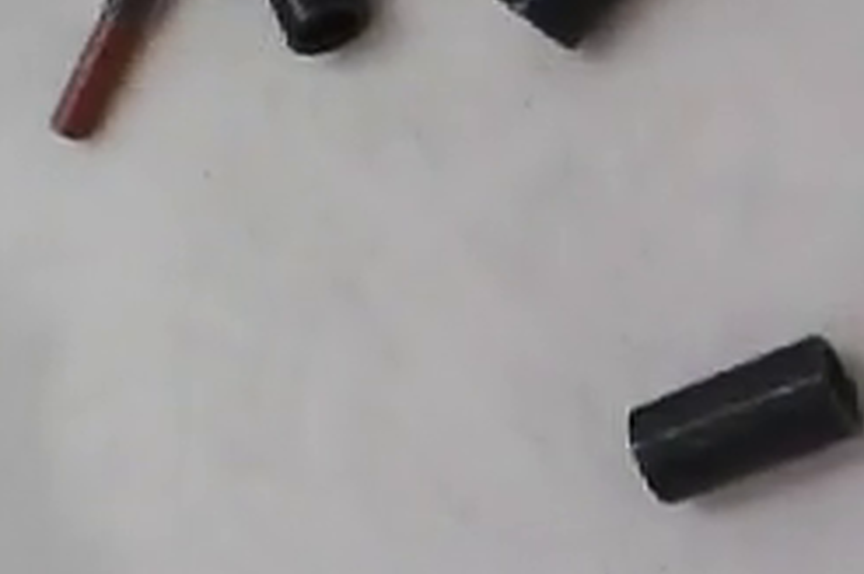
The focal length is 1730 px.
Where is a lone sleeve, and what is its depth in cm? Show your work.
Position in the image: (743, 421)
Edge pixels: (638, 464), (853, 378)
Size in the image = √((853 - 638)² + (464 - 378)²) = 232 px
Real size ≈ 3.6 cm
Distance from the camera = focal length × real size / size in the image = 1730 × 3.6 / 232 = 26.8 cm
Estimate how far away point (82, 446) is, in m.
0.37
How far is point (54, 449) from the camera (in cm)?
37.6
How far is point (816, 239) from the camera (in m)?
0.29
